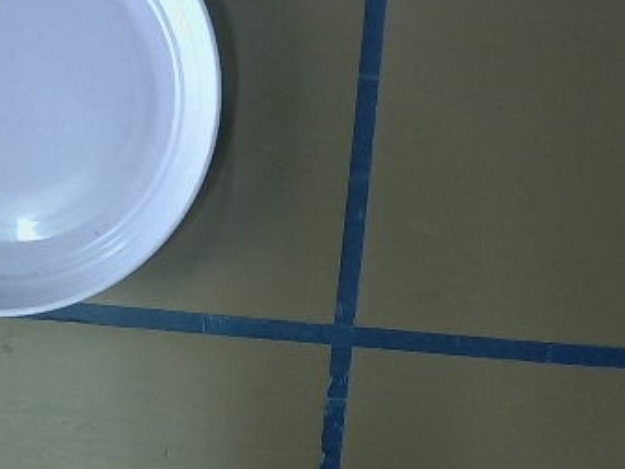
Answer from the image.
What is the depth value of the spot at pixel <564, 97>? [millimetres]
410 mm
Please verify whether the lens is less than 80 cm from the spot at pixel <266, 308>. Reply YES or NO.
YES
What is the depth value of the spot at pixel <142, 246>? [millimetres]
375 mm
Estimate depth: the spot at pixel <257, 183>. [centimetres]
39.8 cm
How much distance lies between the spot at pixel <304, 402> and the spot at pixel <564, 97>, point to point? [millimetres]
186 mm
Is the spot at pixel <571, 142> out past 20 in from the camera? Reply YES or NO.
NO
